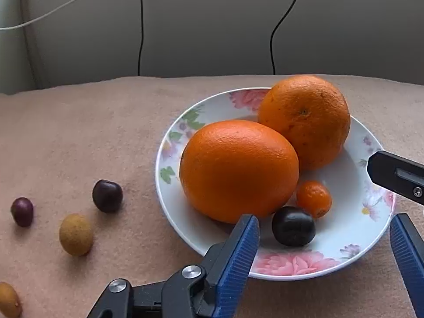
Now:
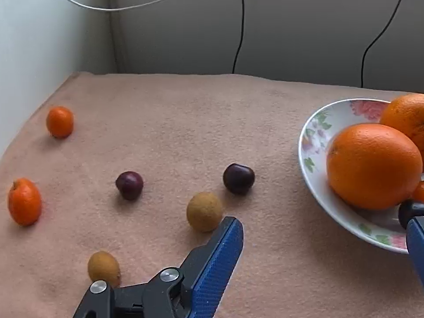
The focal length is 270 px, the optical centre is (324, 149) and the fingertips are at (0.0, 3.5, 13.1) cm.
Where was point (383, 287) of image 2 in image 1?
[256, 315]
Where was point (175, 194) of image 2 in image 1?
[58, 217]
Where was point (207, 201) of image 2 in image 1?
[71, 225]
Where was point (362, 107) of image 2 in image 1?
[245, 98]
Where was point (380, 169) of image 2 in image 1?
[229, 176]
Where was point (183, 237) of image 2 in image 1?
[64, 262]
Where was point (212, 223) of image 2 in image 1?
[80, 247]
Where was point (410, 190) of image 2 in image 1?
[282, 196]
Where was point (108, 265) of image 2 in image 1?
[5, 295]
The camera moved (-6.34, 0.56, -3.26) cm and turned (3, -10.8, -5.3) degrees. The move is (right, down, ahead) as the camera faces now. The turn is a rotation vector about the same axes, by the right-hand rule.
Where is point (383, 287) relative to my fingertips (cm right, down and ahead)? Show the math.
Match in image 1: (256, 315)
Lens distortion: too large to triangulate
Depth ~ 16.6 cm
Right of the camera ~ 4.0 cm
Down from the camera ~ 9.5 cm
From the fingertips = (right, down, depth) - fingertips = (4.0, 9.5, 16.6) - (0.0, 3.5, 13.1) = (4.0, 6.0, 3.5) cm
Would closing now pinch that exact spot? no
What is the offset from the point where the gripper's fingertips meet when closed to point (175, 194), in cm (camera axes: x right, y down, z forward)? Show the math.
Match in image 1: (58, 217)
Lens distortion: too large to triangulate
Depth ~ 18.9 cm
Right of the camera ~ -11.8 cm
Down from the camera ~ 3.6 cm
From the fingertips = (right, down, depth) - fingertips = (-11.8, 3.6, 18.9) - (0.0, 3.5, 13.1) = (-11.8, 0.1, 5.8) cm
Would closing now pinch that exact spot? no
